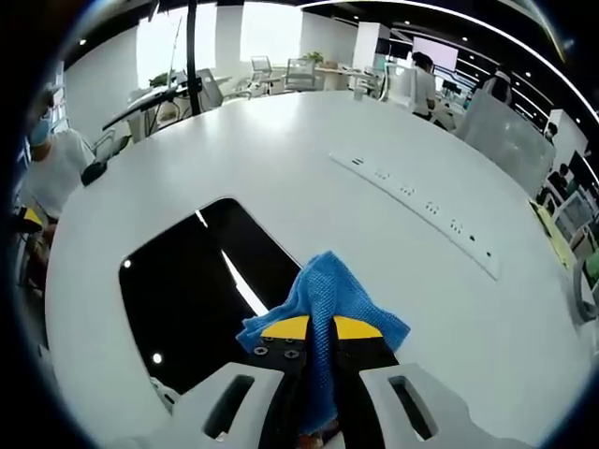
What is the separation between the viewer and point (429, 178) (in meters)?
0.287

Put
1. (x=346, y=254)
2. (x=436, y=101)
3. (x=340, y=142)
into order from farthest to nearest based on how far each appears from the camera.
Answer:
(x=436, y=101), (x=340, y=142), (x=346, y=254)

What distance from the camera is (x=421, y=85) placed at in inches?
48.94

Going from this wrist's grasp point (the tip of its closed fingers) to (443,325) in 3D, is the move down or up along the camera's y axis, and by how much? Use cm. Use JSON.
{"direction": "down", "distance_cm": 3.3}

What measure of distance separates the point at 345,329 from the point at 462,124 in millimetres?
920

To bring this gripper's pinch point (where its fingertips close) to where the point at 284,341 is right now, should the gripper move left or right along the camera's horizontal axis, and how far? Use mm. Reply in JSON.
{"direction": "left", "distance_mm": 23}

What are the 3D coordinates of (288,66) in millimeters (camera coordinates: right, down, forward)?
(-354, -2745, 2521)

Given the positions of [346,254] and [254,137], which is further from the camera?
[254,137]

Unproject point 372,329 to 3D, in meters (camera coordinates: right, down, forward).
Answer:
(0.033, 0.055, 0.092)

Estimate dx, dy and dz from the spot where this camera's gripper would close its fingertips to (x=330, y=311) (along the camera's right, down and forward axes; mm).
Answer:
(2, -5, -15)

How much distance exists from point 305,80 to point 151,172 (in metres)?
3.325

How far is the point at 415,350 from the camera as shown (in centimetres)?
12.0

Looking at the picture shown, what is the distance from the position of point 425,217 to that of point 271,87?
13.332ft

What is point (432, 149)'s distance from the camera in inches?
15.43

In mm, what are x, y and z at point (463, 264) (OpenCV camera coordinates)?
(181, 43, 178)

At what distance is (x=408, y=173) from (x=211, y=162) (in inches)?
12.50

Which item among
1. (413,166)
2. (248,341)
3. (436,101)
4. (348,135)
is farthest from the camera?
(436,101)

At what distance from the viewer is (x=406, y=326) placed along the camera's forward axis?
111 millimetres

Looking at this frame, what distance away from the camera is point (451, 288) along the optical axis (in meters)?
0.157

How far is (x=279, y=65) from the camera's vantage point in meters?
2.990

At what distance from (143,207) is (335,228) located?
0.256 metres

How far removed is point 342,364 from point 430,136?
63.1 cm

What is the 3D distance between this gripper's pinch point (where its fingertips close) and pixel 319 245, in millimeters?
68

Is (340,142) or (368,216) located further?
(340,142)

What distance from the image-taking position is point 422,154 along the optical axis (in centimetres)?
35.2

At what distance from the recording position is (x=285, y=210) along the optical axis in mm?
210

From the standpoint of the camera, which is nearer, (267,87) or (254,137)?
(254,137)
